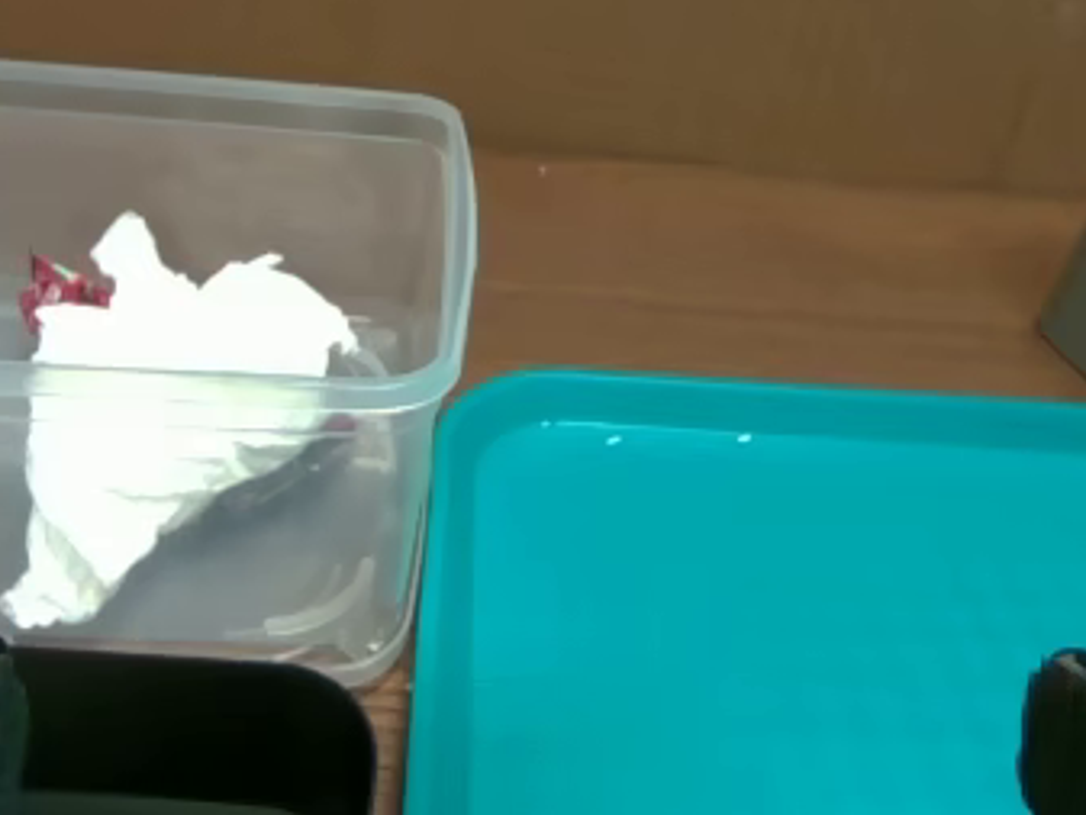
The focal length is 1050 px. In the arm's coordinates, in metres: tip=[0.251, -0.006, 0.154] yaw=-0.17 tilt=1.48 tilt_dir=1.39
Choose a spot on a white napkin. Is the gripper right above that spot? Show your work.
White napkin: pixel (133, 459)
Where the gripper would land: below the picture
Offset right in the picture: about -0.096 m
Offset up in the picture: about 0.165 m
Picture right, in the arm's axes = (cos(yaw), sin(yaw)) = (cos(-0.17), sin(-0.17)) = (0.986, -0.169)
Picture up, in the arm's axes = (-sin(yaw), cos(yaw)) = (0.169, 0.986)
Move = offset right * picture right + offset up * picture up = -0.096 * (0.986, -0.169) + 0.165 * (0.169, 0.986) = (-0.067, 0.179) m
Target = tip + move = (0.251, -0.006) + (-0.067, 0.179) = (0.184, 0.173) m
Distance to move = sqrt((-0.067)^2 + 0.179^2) = 0.191 m
Lined up (within 0.02 m)? 0.191 >= 0.02, so no
